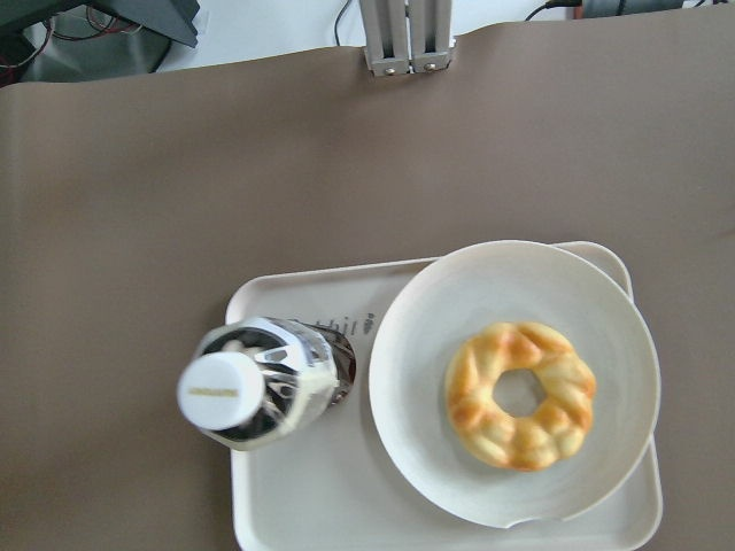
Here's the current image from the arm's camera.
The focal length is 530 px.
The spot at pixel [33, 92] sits 0.48 meters from the camera.
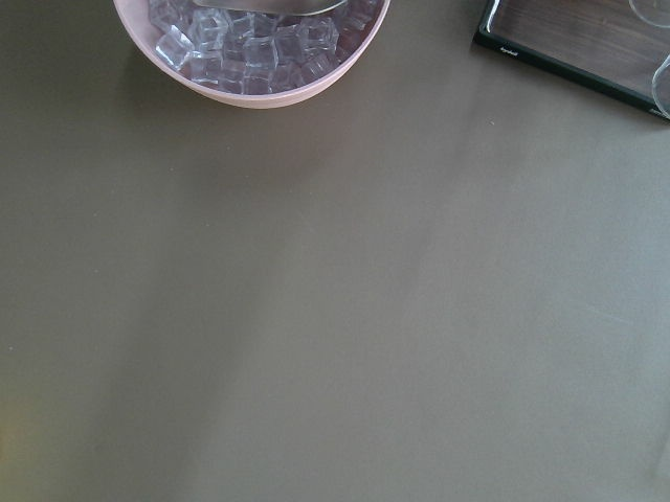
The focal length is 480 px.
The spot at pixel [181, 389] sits 0.41 meters from the camera.
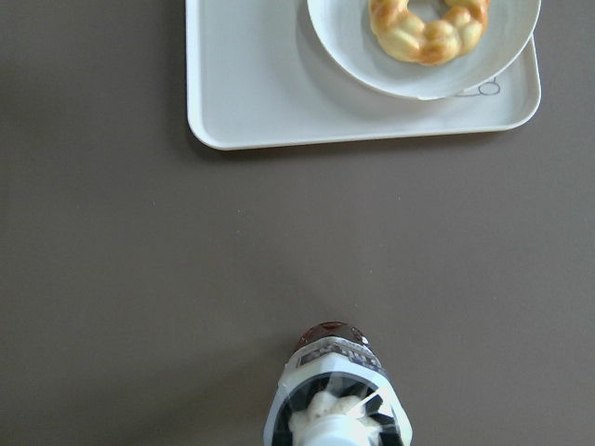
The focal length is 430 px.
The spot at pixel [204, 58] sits 0.40 meters from the camera.
